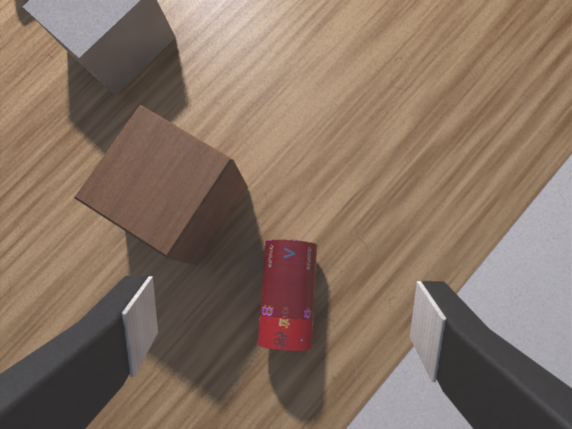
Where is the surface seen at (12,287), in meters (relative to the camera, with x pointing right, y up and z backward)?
(-0.147, -0.039, -0.213)

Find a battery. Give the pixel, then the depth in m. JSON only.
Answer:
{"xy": [287, 295], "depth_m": 0.181}

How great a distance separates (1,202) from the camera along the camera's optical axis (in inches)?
8.75

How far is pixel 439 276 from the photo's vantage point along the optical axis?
0.205 m

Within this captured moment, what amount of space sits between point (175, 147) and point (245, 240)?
65 mm

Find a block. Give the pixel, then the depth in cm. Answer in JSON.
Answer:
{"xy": [164, 187], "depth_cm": 16.8}

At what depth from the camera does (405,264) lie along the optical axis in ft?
0.678

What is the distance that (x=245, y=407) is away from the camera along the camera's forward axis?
19.7cm

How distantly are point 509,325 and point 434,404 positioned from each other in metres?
0.055

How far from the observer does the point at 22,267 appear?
21.5 cm

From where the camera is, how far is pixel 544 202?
21.0 centimetres

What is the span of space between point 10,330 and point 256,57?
201 millimetres

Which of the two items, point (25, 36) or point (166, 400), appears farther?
point (25, 36)

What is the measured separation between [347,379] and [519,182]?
0.453 ft

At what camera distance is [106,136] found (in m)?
0.227

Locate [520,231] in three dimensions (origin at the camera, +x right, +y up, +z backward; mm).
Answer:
(123, -9, -208)

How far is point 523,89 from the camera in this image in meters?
0.222

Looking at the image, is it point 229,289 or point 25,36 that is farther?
point 25,36
